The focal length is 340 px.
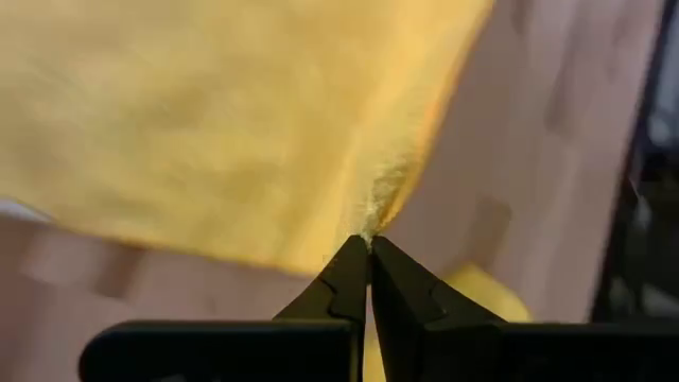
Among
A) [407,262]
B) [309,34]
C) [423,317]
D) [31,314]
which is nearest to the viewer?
[423,317]

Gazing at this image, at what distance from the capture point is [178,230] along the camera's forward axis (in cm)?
17.9

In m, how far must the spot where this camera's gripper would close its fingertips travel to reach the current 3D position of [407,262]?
0.03

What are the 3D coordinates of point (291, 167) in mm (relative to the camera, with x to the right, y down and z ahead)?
(-29, -16, 200)

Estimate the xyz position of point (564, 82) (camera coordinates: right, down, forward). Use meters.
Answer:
(0.183, -0.092, 0.278)

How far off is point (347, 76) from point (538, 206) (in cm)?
17.9

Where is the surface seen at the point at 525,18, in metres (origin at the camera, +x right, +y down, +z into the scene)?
(0.143, -0.137, 0.265)

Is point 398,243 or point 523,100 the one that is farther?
point 523,100

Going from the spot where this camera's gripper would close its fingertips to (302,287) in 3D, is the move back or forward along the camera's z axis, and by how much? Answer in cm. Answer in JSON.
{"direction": "forward", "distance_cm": 9.1}

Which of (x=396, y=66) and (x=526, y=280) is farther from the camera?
(x=526, y=280)

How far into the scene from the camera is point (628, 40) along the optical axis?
0.31 meters

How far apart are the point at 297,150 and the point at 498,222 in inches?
6.17

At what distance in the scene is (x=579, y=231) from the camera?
0.922 feet

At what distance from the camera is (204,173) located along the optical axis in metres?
0.18

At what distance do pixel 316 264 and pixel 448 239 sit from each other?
0.10m

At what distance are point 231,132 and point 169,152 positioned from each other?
3.4 cm

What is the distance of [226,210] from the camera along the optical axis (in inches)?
7.37

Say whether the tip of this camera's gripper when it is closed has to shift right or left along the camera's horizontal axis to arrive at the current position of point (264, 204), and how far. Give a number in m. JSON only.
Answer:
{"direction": "left", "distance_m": 0.054}

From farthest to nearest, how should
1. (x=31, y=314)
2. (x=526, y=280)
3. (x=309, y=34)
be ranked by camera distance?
(x=526, y=280) > (x=309, y=34) > (x=31, y=314)

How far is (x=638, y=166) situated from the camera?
309 millimetres

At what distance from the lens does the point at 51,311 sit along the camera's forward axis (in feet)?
0.52

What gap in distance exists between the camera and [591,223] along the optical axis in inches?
11.27

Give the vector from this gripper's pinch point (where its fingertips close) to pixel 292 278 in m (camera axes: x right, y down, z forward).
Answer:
(-0.039, 0.030, 0.089)

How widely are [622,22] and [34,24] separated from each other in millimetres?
427

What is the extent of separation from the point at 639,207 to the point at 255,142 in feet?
1.12

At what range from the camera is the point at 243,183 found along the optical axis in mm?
190
